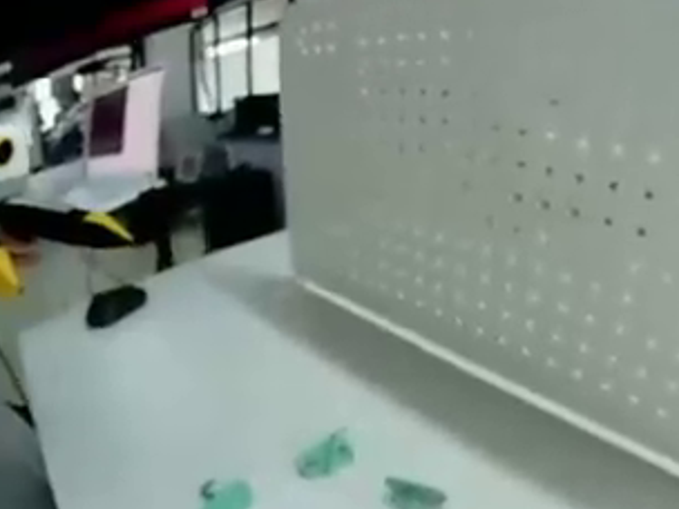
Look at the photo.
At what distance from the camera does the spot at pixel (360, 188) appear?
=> 19.6 in or so.
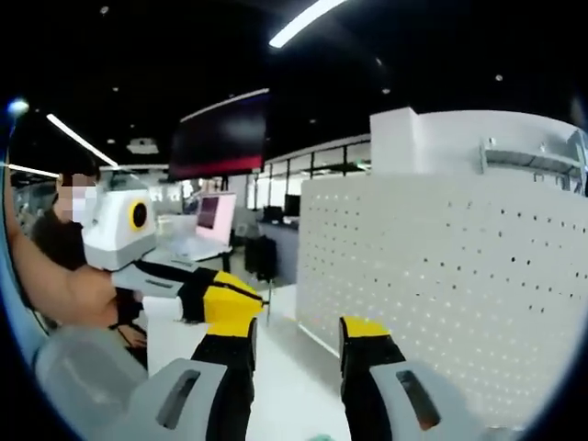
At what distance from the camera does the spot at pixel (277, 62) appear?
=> 68.0 in or so.
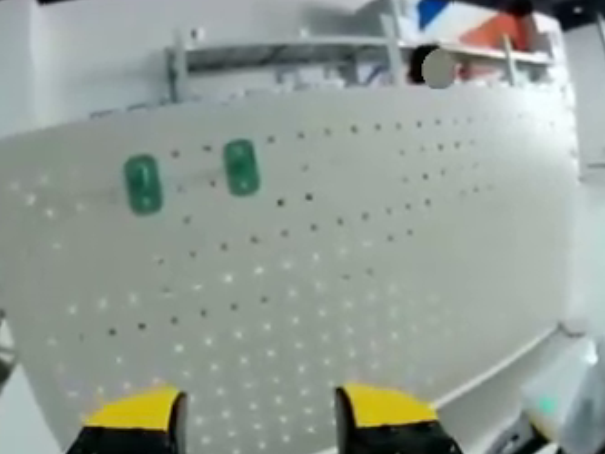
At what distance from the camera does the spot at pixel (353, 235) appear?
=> 13.5 in or so.
